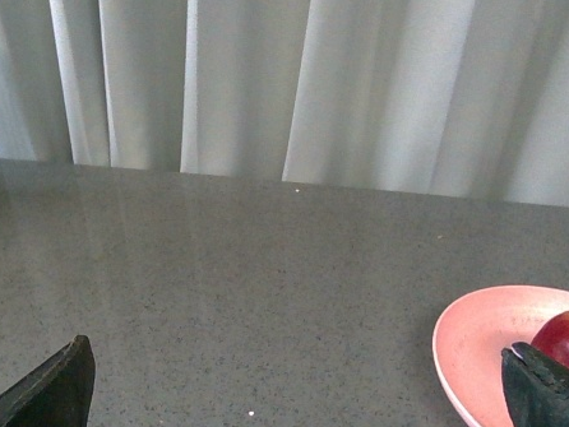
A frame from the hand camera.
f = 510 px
Whether the plate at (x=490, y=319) is to the gripper's right. Write 1 for yes and 0 for no.
1
How far in the gripper's pointing direction does the plate lie beyond the fingertips? Use inches.
approximately 11.5 inches
